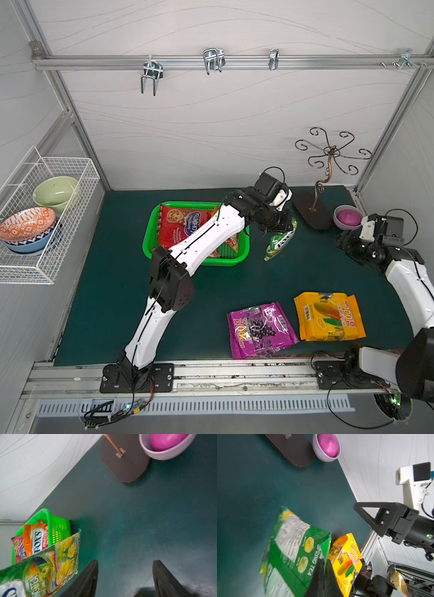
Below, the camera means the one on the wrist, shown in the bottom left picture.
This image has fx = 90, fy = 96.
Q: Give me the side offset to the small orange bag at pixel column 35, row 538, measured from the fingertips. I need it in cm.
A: 33.4 centimetres left, more or less.
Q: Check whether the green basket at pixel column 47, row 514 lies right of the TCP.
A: No.
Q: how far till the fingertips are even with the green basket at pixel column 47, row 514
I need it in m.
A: That'd be 0.227 metres.
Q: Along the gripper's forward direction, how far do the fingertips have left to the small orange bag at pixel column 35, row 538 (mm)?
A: Looks like 209 millimetres.
